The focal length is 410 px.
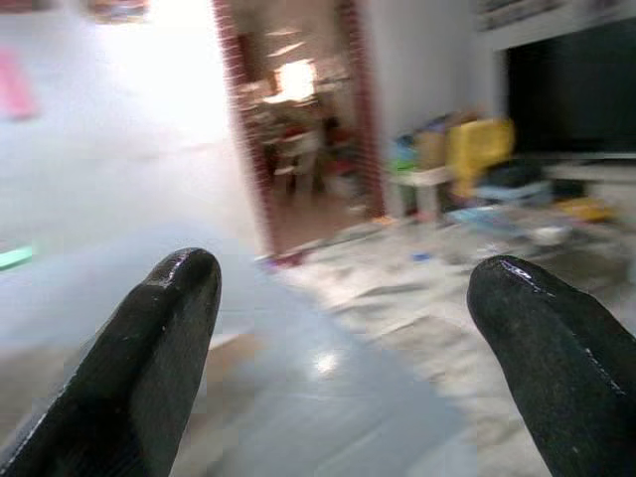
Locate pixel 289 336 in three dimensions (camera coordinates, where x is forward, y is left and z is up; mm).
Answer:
(353, 27, -85)

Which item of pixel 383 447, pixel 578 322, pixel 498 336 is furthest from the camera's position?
pixel 383 447

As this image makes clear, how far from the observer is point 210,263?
0.311ft

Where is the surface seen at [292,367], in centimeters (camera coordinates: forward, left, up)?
(31.0, 2.1, -9.8)

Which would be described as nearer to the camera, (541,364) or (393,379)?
(541,364)

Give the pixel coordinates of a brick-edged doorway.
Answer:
(299, 119)

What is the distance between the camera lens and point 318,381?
0.953 feet

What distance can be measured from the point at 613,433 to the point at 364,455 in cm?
19.0

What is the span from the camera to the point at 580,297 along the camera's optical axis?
0.234ft

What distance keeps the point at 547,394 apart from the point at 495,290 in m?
0.023

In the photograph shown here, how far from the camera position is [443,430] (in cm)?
23.5

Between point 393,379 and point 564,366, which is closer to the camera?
point 564,366

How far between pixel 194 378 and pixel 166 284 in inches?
0.80

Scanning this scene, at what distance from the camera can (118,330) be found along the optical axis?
0.213ft

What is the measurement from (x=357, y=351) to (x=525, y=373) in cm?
24.4

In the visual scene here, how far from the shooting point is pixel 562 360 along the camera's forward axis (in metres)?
0.069

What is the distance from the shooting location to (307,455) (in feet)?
0.757

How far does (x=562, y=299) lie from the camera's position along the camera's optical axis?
7.1 centimetres
